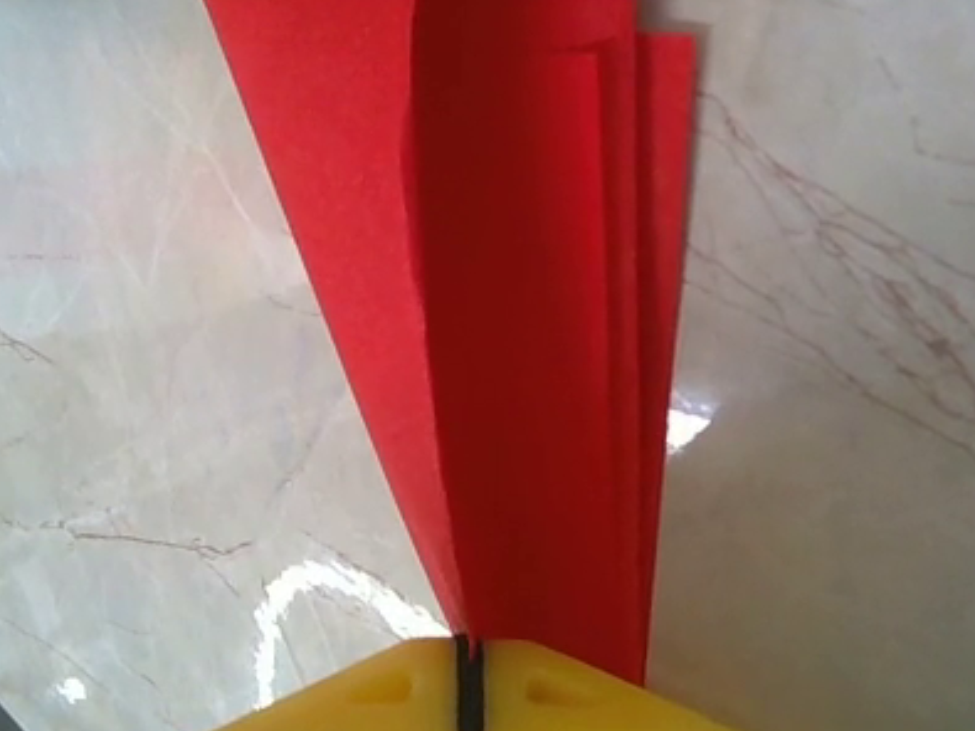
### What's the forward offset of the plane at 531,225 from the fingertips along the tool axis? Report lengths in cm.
1.3

